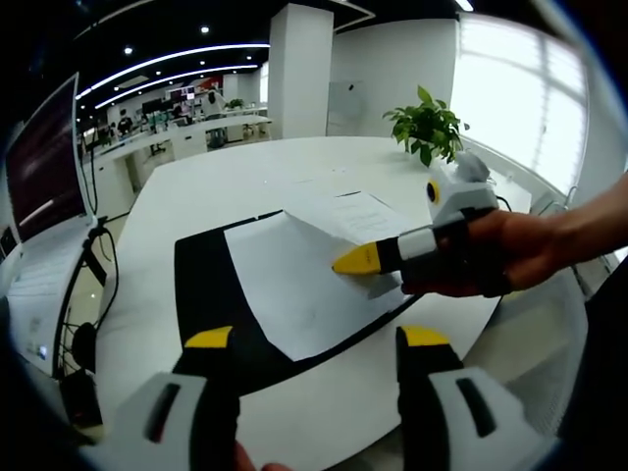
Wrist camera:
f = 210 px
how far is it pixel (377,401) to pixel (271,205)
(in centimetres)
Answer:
43.8 centimetres
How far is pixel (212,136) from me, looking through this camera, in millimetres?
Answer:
3790 millimetres
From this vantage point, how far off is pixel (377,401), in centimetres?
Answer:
16.6 centimetres
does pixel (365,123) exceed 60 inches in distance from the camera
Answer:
yes
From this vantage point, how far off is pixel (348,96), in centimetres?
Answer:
287.1 centimetres
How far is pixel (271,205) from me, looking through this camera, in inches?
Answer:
18.8 inches
